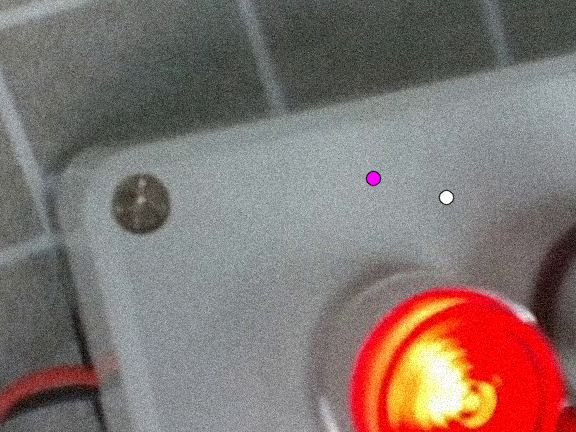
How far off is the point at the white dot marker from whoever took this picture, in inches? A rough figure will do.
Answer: 5
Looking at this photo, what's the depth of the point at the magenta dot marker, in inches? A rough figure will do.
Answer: 5
